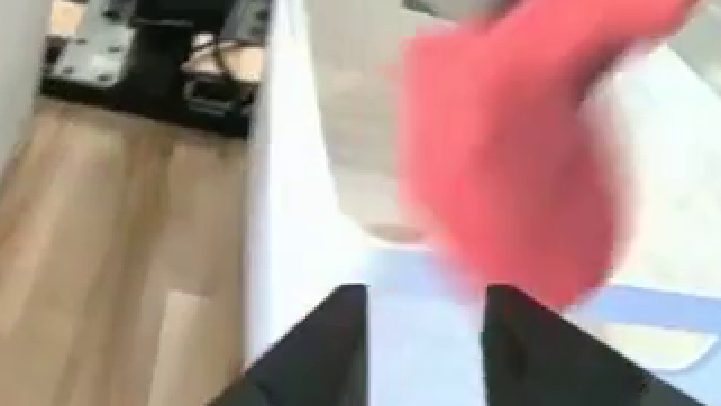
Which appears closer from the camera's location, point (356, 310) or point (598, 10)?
point (356, 310)

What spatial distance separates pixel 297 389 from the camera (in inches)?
2.80

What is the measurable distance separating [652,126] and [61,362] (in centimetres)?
43.8

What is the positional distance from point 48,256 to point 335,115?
0.26 meters

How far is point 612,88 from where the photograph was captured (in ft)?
1.95

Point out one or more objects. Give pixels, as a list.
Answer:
- red garment (542, 146)

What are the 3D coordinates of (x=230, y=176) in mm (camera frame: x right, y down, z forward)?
(-112, -23, 625)

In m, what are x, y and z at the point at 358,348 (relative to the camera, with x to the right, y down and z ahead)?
(0.000, 0.017, 0.085)

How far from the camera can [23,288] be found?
466mm

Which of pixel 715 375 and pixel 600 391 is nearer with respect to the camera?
pixel 600 391

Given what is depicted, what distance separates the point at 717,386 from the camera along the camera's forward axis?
14.07 inches

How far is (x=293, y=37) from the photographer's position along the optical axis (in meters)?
0.39

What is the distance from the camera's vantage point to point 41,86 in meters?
0.62

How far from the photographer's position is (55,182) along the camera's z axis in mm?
551

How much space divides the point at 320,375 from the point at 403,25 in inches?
21.37

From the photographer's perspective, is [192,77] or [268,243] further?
[192,77]

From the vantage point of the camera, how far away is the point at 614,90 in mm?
590

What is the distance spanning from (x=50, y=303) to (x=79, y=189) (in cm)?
11.8
